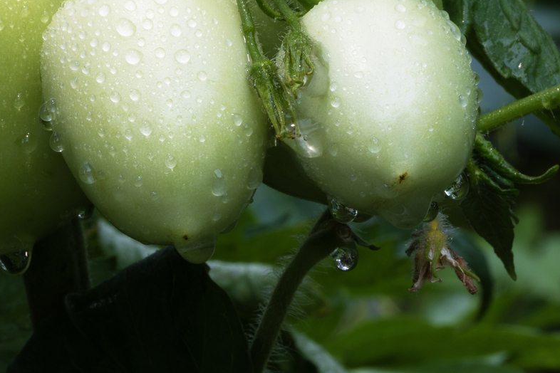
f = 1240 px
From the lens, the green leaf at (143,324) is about 27.5 centimeters away.
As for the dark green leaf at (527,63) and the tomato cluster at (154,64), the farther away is the dark green leaf.
